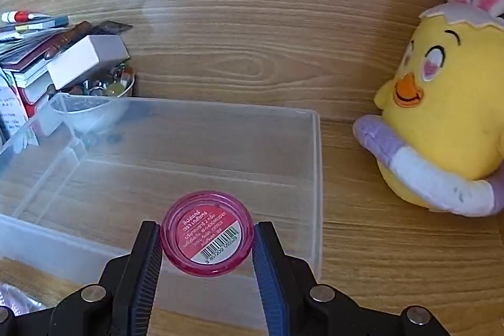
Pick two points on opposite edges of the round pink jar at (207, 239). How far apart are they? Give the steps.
Physical size ≈ 3.4 cm
Edges: (207, 190), (207, 277)
Size in pixels = 277 - 190 = 87 px
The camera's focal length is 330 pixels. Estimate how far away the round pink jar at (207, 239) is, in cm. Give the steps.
Depth = focal length × physical size / size in pixels = 330 × 3.4 / 87 = 12.9 cm
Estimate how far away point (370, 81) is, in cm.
32.7
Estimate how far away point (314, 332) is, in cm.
6.7
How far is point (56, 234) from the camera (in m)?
0.174
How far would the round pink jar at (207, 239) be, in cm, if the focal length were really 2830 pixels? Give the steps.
Depth = focal length × physical size / size in pixels = 2830 × 3.4 / 87 = 110.6 cm
